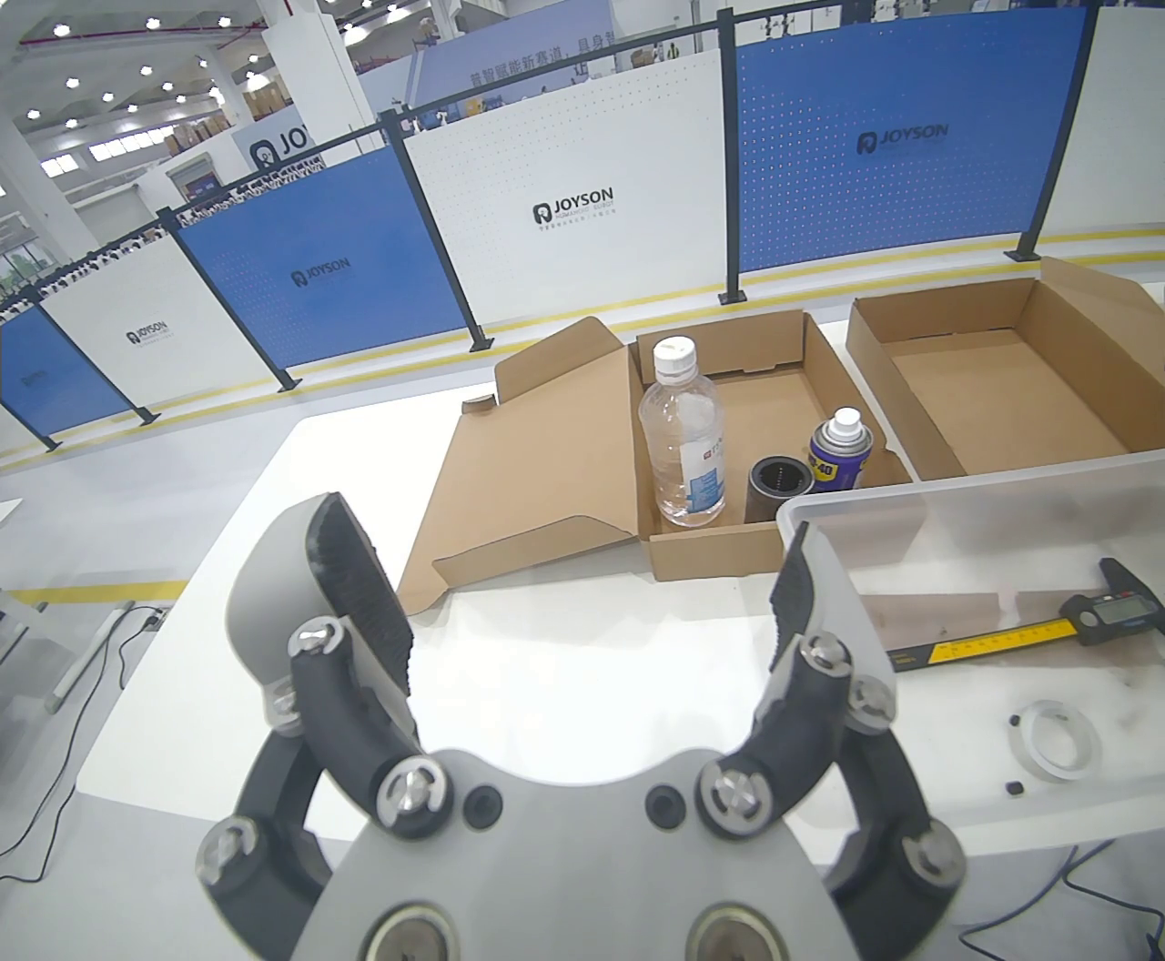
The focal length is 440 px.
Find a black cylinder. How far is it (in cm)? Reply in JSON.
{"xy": [773, 489], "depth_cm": 37.3}
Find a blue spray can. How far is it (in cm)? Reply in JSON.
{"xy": [840, 450], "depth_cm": 33.1}
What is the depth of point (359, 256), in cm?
238.7
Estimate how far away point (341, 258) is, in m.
2.402
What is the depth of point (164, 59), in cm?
205.3
